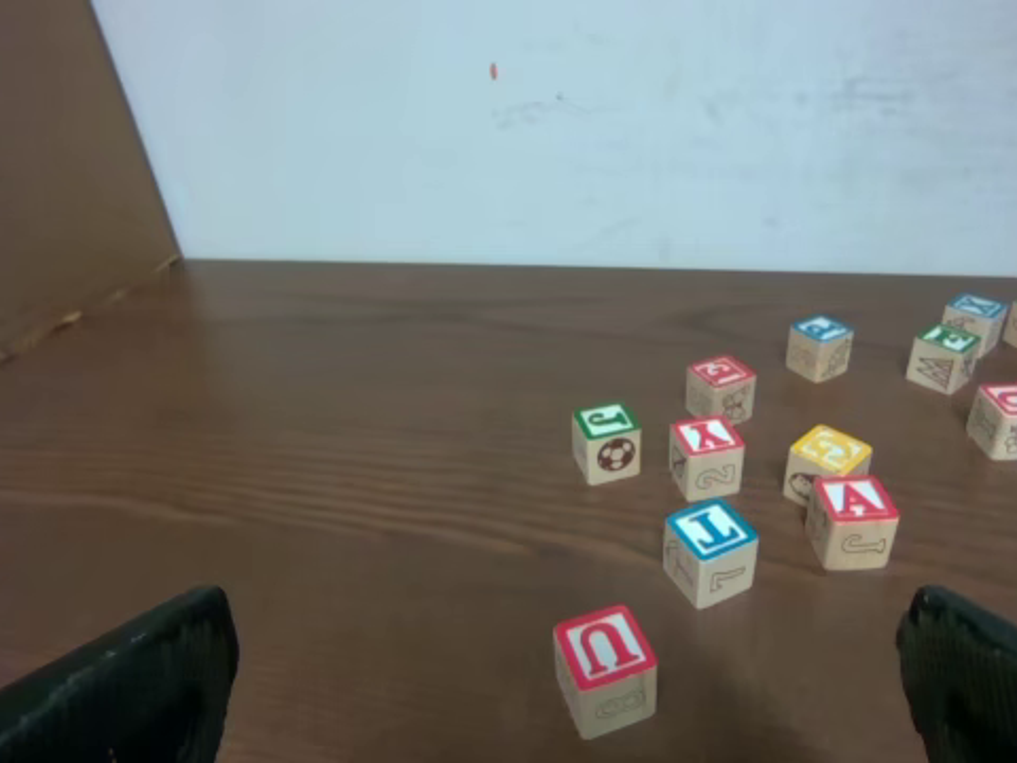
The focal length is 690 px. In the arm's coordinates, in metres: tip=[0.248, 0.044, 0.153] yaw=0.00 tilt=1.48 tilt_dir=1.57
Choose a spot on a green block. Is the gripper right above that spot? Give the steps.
Green block: pixel (607, 420)
Where the gripper would land: below the picture
Error right in the picture ≈ 0.020 m
Error up in the picture ≈ 0.242 m
Picture right, in the arm's axes = (cos(yaw), sin(yaw)) = (cos(0.00), sin(0.00)) = (1.000, 0.000)
Picture up, in the arm's axes = (-sin(yaw), cos(yaw)) = (0.000, 1.000)
Move = error right * picture right + error up * picture up = 0.020 * (1.000, 0.000) + 0.242 * (0.000, 1.000) = (0.020, 0.242) m
Target = tip + move = (0.248, 0.044) + (0.020, 0.242) = (0.268, 0.286) m
Distance to move = sqrt(0.020^2 + 0.242^2) = 0.243 m
Lined up (within 0.02 m)? 0.243 >= 0.02, so no
